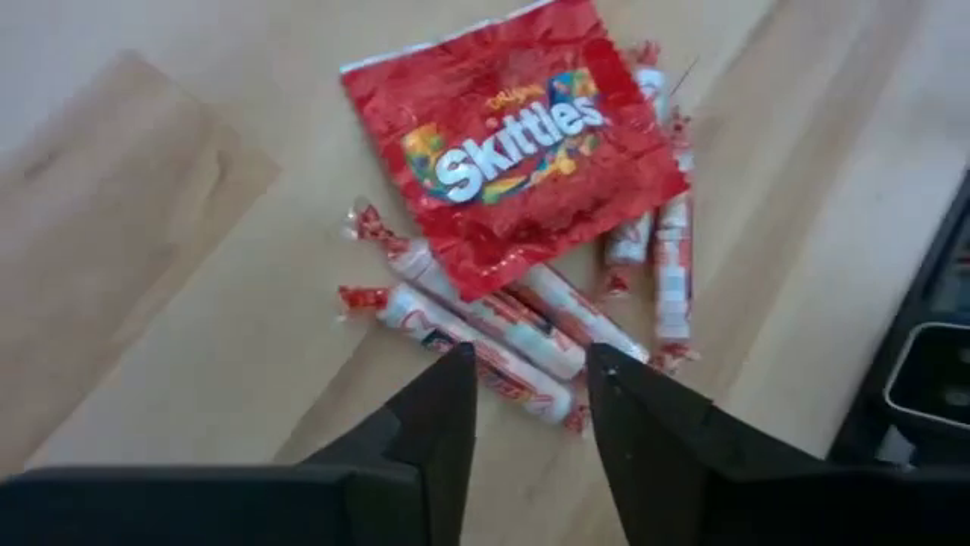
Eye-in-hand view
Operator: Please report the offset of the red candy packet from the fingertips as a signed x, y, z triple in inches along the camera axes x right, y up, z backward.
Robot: [-0.2, 2.6, -1.1]
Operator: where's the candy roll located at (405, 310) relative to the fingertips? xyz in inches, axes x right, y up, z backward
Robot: [-1.3, 0.4, -0.8]
